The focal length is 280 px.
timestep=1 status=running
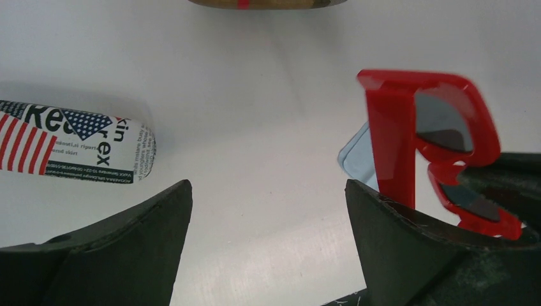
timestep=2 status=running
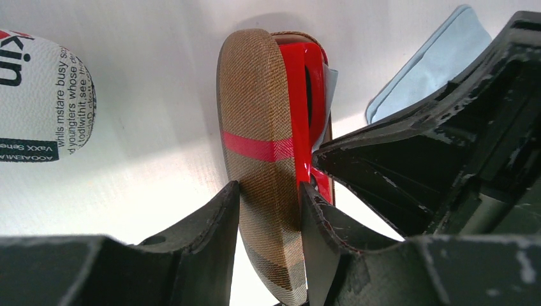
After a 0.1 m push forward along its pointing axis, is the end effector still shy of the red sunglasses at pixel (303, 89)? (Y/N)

N

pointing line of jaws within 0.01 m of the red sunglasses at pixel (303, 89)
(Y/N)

N

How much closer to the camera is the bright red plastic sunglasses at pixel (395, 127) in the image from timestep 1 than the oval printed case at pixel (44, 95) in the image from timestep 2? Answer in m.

0.022

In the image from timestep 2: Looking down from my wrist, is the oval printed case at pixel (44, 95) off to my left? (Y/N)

Y

